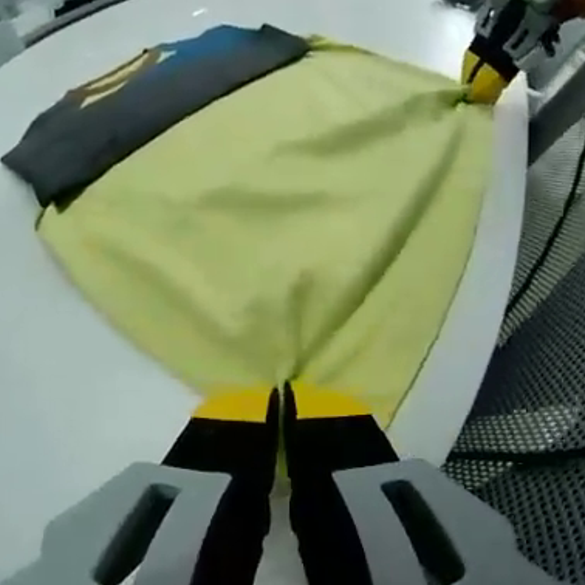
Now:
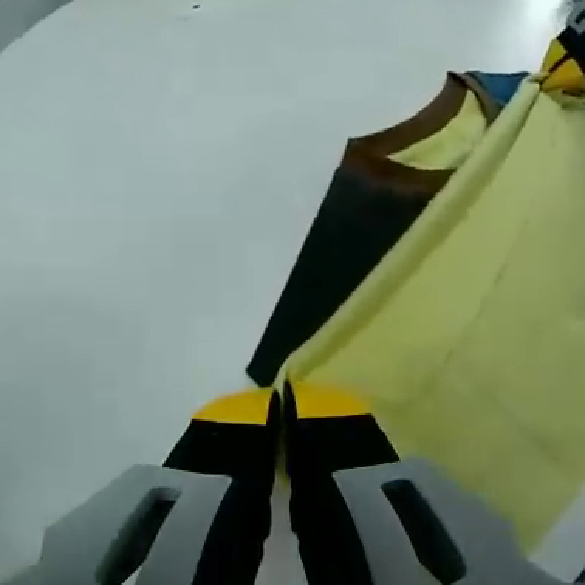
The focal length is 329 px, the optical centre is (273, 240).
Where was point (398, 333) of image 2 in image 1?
[126, 196]
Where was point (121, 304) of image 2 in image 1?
out of view
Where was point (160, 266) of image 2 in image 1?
[21, 197]
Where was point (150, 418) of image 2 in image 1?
out of view
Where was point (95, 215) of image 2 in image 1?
out of view
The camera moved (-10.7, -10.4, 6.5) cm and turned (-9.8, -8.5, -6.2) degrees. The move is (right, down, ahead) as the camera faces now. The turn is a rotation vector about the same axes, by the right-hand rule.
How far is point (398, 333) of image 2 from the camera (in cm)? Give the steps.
In image 1: (126, 196)
Lens distortion: too large to triangulate
Depth by eye ≈ 12.3 cm
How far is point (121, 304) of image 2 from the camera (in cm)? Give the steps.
In image 1: out of view, so can't triangulate
Depth by eye ≈ 15.0 cm
